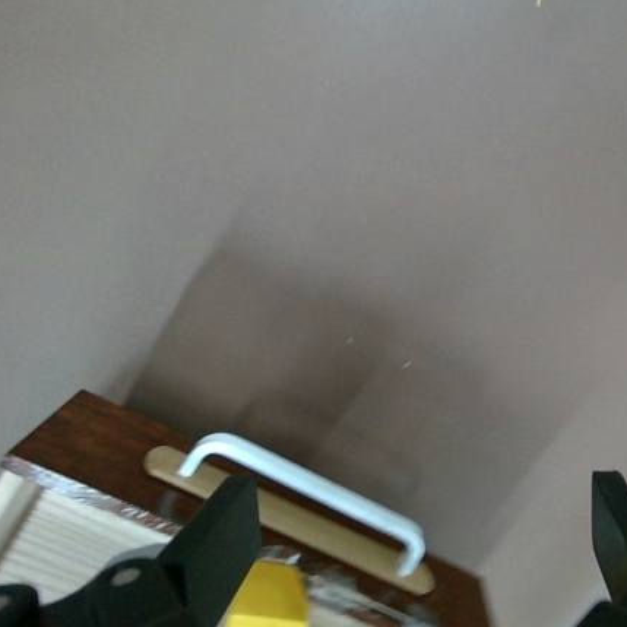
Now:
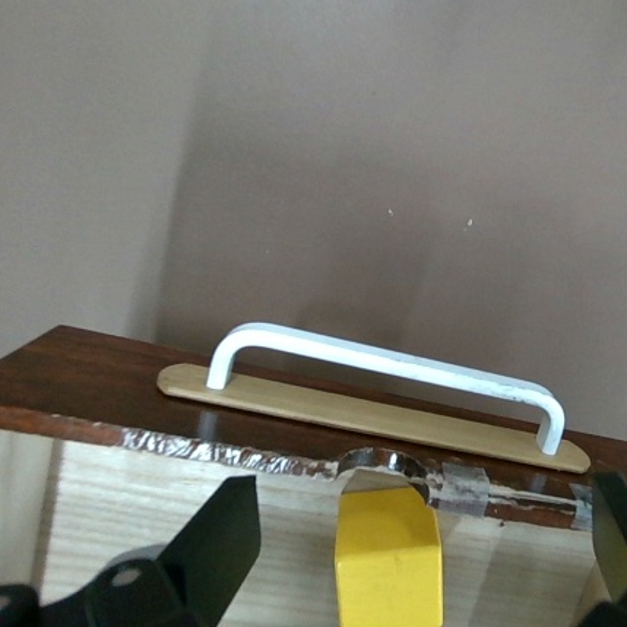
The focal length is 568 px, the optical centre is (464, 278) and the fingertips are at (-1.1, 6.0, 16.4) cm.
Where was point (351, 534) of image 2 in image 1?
[248, 596]
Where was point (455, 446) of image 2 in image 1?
[339, 555]
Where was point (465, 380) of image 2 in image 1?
[359, 512]
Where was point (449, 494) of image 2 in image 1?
[324, 594]
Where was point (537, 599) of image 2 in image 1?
out of view
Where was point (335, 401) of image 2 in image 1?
[265, 500]
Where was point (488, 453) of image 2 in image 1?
[361, 566]
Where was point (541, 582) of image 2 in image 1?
out of view
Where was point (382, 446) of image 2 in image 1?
[288, 546]
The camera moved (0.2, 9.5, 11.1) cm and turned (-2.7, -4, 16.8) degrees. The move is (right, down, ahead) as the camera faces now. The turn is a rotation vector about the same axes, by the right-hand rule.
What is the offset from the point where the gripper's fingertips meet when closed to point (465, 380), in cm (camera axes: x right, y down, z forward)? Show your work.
In image 1: (359, 512)
Lens distortion: small
Corrected for the turn = (359, 512) rotated by (2.7, 4, -16.8) degrees = (467, 494)
Shift in y = 494 − 380 = 114 px
Pixels from centre = 494 − 278 = 216 px
Depth = (focal length × move down − pixels from centre × move ahead) / shift = (568 × 9.5 − 216 × 11.1) / 114 = (5396 − 2397.6) / 114 = 2998.4 / 114 = 26.3 cm
Right of the camera = (x − centre x) × depth / focal length = (465 − 464) × 26.3 / 568 = 0.0 cm
Down from the camera = (y − centre y) × depth / focal length = (380 − 278) × 26.3 / 568 = 4.7 cm
From the fingertips = (right, down, depth) − fingertips = (0.0, 4.7, 26.3) − (-1.1, 6.0, 16.4) = (1.1, -1.3, 9.9) cm
Between the fingers? no
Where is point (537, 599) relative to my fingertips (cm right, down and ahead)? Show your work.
In image 1: out of view, so can't triangulate
Depth ≈ 33.7 cm
Right of the camera ≈ 4.4 cm
Down from the camera ≈ 19.3 cm
From the fingertips = (right, down, depth) − fingertips = (4.4, 19.3, 33.7) − (-1.1, 6.0, 16.4) = (5.5, 13.3, 17.3) cm
Between the fingers? no
